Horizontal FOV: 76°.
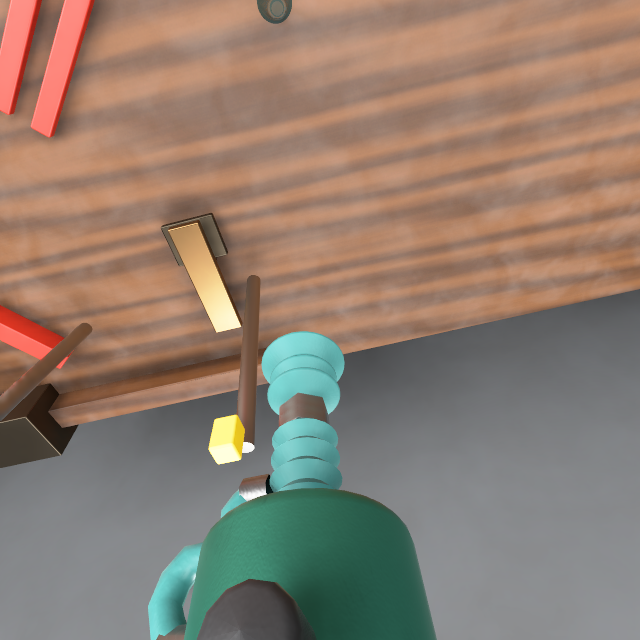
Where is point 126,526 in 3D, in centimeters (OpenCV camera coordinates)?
(-55.2, 58.9, 117.2)

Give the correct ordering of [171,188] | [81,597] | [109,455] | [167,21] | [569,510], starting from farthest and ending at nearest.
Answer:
1. [109,455]
2. [81,597]
3. [569,510]
4. [171,188]
5. [167,21]

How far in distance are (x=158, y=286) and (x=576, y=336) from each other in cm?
135.7

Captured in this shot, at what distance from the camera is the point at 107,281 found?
1.626 feet

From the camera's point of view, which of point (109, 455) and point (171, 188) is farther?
point (109, 455)

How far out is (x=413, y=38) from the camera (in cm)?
37.6

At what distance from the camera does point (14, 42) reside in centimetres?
35.4

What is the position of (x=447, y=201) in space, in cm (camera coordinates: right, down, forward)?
(14.4, -13.4, 46.3)

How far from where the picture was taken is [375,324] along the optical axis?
0.552 m

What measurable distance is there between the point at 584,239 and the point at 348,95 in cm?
33.3

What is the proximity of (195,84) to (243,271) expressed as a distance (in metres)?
0.199

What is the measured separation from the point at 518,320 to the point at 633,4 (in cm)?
123.6

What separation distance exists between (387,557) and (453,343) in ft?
4.879

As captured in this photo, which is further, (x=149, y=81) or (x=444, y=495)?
(x=444, y=495)

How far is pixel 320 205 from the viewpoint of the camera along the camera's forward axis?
458mm

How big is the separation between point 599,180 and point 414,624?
53.9 cm

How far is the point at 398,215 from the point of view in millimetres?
469

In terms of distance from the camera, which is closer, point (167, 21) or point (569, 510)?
point (167, 21)

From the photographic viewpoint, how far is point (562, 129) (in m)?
0.427

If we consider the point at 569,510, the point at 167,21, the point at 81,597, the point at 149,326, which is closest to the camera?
the point at 167,21

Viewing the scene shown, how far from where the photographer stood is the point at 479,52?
0.385m

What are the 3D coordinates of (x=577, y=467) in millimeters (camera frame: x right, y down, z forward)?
(631, 362, 1007)

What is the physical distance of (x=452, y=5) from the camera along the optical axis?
1.195 ft
